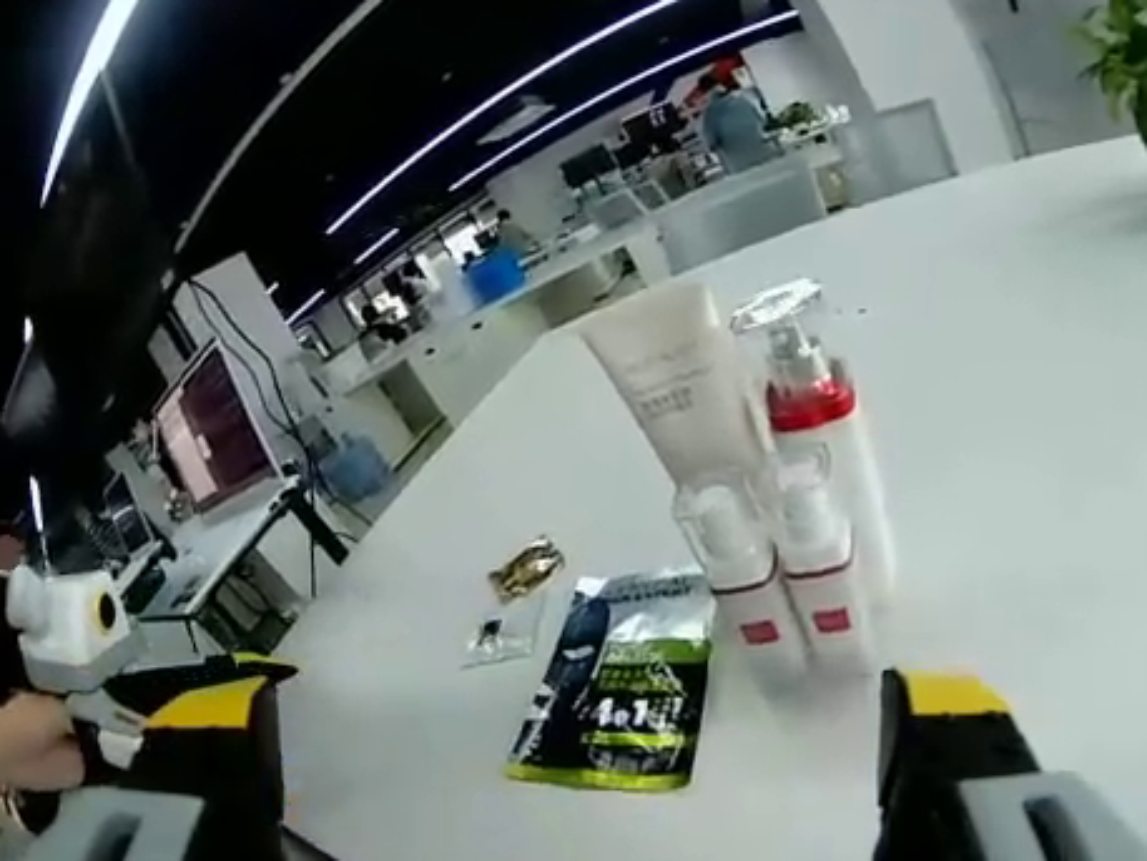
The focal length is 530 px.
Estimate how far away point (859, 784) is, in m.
0.160
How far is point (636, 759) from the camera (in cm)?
23.0
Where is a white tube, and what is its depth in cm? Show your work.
Pixel: (668, 355)
Endpoints: (634, 411), (740, 359)
Apparent span = √((740 − 634)² + (411 − 359)²) = 118 px
Actual span ≈ 5.1 cm
Depth = focal length × actual span ÷ apparent span = 530 × 5.1 ÷ 118 = 22.9 cm
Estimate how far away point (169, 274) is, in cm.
43.3
